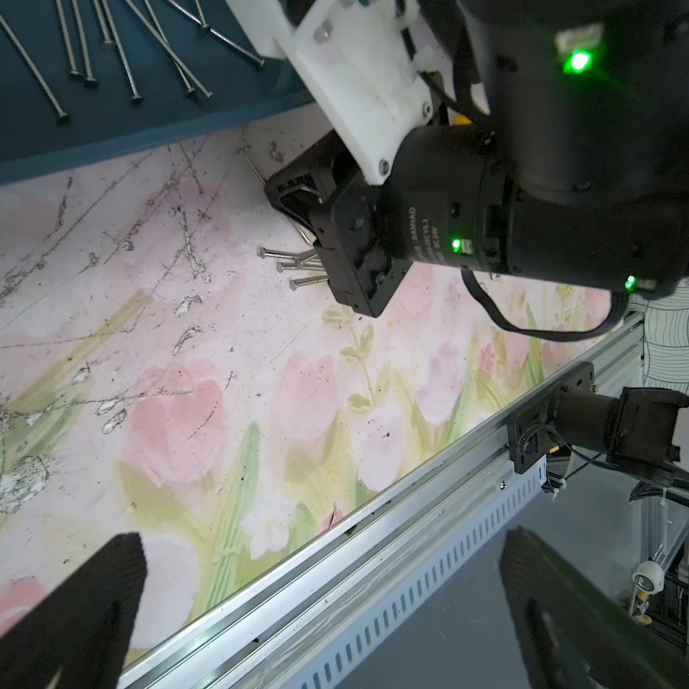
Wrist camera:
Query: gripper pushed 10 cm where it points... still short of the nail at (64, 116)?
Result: Yep
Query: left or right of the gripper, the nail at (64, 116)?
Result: Left
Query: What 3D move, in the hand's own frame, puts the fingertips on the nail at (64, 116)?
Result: Left: 12.5 cm, then up: 9.2 cm, then forward: 15.0 cm
